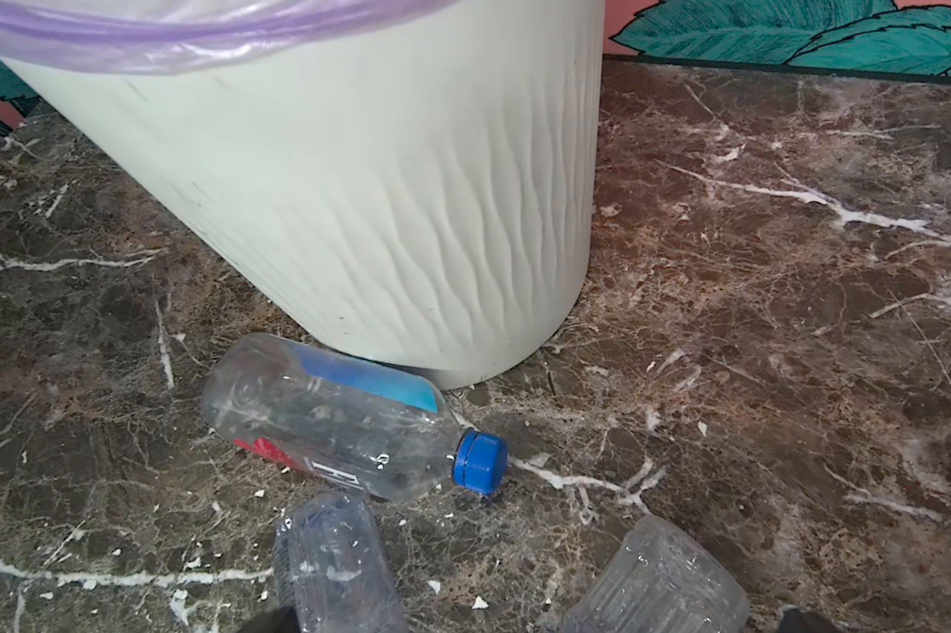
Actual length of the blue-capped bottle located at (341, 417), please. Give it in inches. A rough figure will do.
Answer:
7in
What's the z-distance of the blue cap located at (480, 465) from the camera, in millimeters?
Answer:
281mm
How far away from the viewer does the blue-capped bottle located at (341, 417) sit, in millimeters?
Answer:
286mm
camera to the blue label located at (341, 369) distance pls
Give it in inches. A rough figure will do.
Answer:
12in
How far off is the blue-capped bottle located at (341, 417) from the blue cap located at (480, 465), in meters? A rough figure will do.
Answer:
0.08m
